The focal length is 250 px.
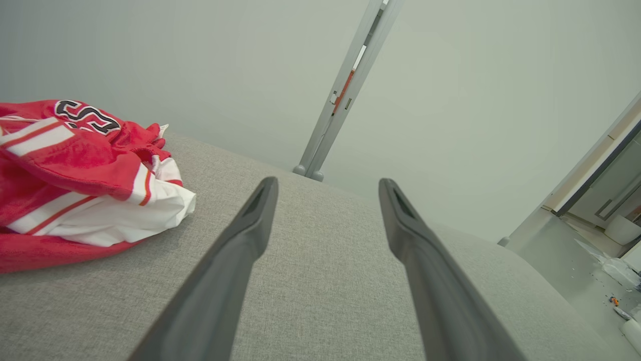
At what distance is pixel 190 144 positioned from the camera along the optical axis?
1.396 feet

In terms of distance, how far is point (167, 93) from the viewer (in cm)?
67.0

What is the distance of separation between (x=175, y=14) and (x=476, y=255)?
88.4 cm

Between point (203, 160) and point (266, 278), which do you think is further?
point (203, 160)

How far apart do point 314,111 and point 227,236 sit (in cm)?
69.3

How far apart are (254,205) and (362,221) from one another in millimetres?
354

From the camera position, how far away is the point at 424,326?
63 millimetres

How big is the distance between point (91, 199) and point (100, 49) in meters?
0.642

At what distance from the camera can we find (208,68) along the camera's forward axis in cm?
65.0

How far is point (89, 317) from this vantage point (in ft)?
0.556

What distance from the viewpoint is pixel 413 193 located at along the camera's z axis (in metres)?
0.921

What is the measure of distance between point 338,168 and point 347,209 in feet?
1.360

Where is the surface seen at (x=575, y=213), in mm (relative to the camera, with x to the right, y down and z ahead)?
(3776, 593, 3459)

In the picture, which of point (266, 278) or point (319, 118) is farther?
point (319, 118)

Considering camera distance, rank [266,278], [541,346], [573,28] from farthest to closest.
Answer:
[573,28] > [541,346] > [266,278]

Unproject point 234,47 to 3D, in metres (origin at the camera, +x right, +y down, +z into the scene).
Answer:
(-0.225, -0.328, 0.631)

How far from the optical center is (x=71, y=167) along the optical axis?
0.163 metres

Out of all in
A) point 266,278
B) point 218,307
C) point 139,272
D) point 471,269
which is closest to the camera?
point 218,307

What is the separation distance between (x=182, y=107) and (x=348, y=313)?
27.37 inches

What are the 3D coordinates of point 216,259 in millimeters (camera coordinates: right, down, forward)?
(-29, 24, 67)

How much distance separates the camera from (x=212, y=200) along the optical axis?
31.5 cm

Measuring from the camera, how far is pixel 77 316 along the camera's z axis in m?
0.167

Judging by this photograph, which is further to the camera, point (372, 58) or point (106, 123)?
point (372, 58)
